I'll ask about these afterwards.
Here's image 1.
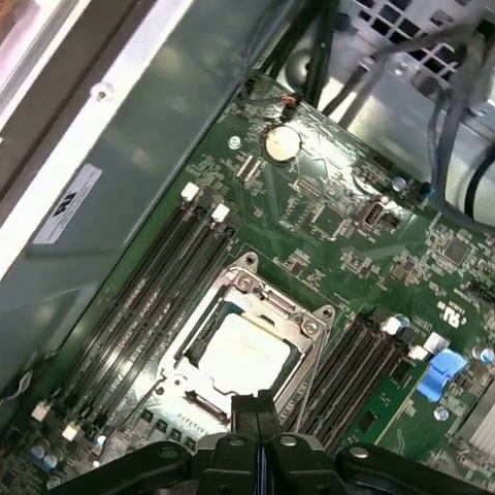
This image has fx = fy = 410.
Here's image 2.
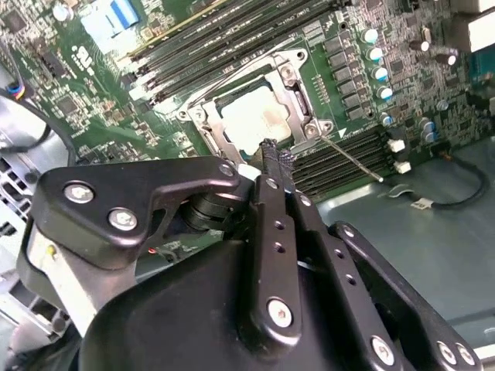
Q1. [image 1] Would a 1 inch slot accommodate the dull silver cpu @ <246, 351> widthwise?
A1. No.

